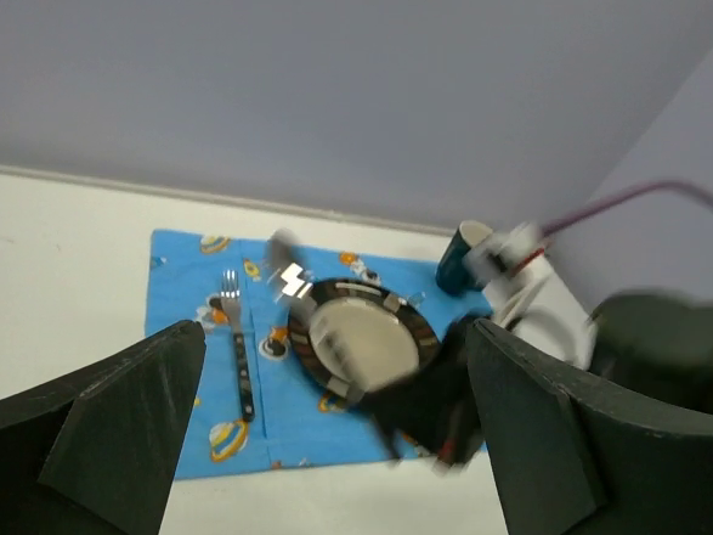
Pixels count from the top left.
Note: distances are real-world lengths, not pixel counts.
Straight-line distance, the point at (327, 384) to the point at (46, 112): 52.2 centimetres.
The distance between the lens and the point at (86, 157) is 69.0 centimetres.
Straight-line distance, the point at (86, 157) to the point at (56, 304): 27.0 centimetres.
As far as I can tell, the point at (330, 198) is 86.0 centimetres from the camera.
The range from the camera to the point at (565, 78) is 80.6 centimetres.
